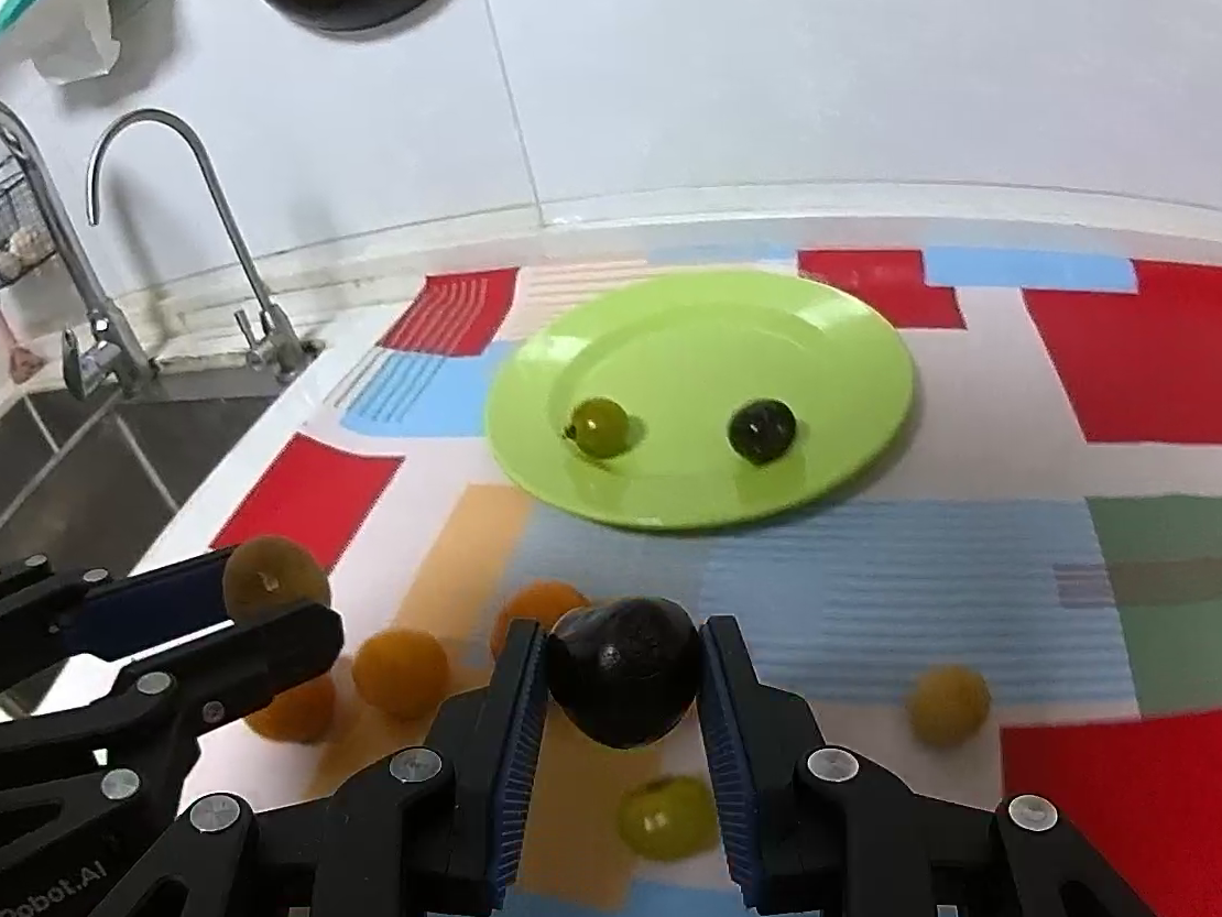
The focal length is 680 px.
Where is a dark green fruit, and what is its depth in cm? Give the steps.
Location: (763, 430)
Edge pixels: (732, 446), (793, 416)
Size in the image = sqrt((793 - 732)**2 + (446 - 416)**2) = 68 px
Physical size ~ 3.0 cm
Depth = focal length * physical size / size in the image = 680 * 3.0 / 68 = 30.0 cm
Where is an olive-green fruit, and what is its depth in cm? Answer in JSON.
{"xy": [601, 427], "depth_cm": 31.1}
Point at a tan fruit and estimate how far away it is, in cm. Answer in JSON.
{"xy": [271, 574], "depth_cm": 14.6}
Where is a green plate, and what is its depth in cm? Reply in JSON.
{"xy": [832, 337], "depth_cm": 35.3}
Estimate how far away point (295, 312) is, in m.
0.58
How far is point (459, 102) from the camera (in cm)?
43.6
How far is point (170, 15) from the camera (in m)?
0.41
